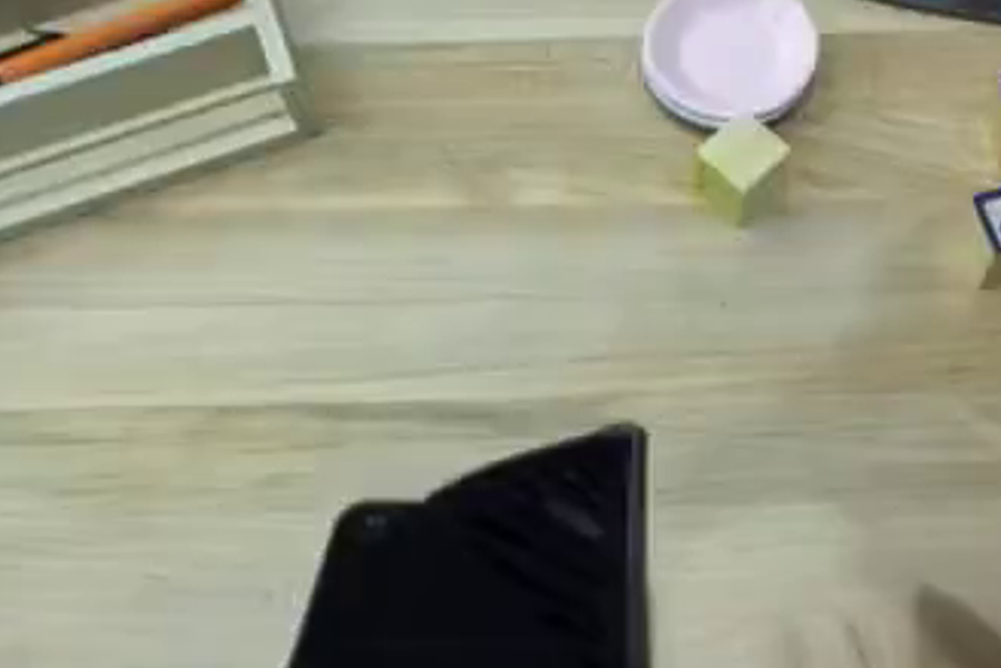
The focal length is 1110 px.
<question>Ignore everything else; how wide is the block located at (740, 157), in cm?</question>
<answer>3.7 cm</answer>
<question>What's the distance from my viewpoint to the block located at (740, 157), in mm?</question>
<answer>471 mm</answer>
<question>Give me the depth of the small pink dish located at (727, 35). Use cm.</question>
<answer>52.7 cm</answer>
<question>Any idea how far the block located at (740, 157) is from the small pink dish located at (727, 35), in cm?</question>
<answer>8.9 cm</answer>
